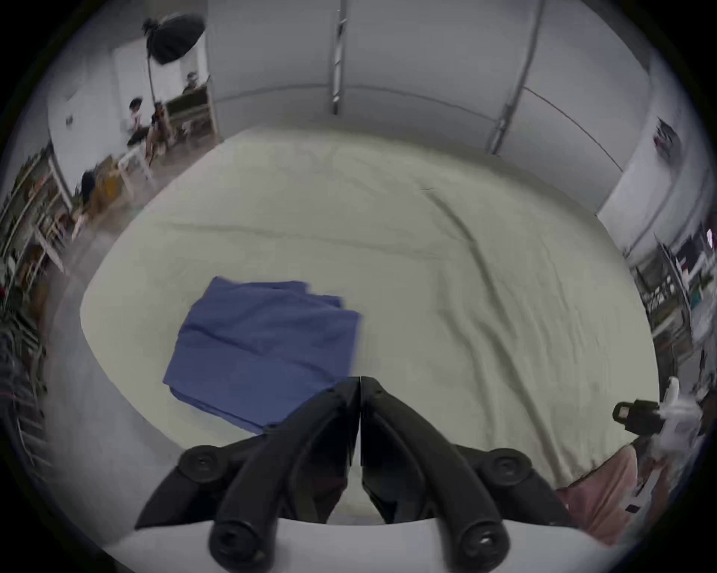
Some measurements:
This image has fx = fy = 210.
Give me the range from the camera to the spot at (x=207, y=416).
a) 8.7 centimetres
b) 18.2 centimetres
b
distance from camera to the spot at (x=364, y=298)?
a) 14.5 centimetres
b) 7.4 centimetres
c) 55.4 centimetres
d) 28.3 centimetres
d
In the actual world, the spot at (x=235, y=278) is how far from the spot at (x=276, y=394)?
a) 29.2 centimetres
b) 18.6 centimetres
b
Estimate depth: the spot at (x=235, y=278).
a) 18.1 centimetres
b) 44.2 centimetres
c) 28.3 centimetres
c
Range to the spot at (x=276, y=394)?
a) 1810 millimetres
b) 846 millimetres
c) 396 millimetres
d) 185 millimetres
d
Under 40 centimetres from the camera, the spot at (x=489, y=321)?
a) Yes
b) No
a
